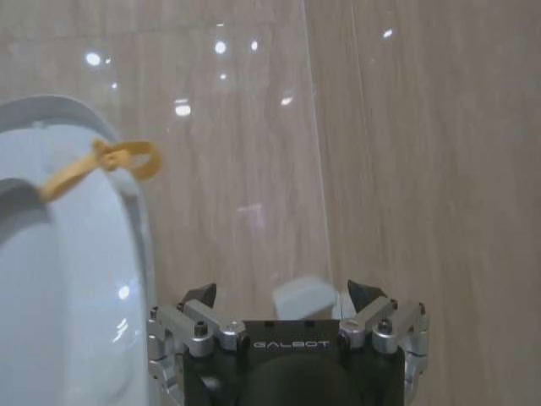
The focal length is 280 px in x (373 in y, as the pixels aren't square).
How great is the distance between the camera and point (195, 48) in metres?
0.709

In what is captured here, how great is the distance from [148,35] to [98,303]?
0.564 meters

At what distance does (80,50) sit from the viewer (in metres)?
0.678

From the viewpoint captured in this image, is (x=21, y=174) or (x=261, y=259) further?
(x=261, y=259)

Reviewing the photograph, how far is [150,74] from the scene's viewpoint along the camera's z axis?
692mm

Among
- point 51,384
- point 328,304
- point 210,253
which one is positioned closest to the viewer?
point 51,384

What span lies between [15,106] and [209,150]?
0.366m

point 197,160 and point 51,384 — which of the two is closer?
point 51,384

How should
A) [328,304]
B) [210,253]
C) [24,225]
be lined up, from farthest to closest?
[210,253]
[328,304]
[24,225]

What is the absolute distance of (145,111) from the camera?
2.244 ft

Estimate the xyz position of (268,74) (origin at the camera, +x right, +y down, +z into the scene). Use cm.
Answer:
(-1.6, -26.0, 72.5)

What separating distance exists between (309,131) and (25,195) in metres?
0.574

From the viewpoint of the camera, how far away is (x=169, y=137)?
68.5 cm

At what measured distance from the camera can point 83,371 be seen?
29.1cm

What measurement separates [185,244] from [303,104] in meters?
0.402

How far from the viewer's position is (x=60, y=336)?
321 mm

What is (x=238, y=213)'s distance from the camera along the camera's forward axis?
27.24 inches

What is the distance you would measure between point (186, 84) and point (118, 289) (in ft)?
1.572

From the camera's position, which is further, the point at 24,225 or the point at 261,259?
the point at 261,259

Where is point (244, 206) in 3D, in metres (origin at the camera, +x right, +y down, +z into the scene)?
(-0.075, 0.000, 0.695)

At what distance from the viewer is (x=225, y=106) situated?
0.707m

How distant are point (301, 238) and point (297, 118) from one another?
0.235 m

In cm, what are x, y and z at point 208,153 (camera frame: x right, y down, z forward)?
(-16.6, -10.0, 69.2)
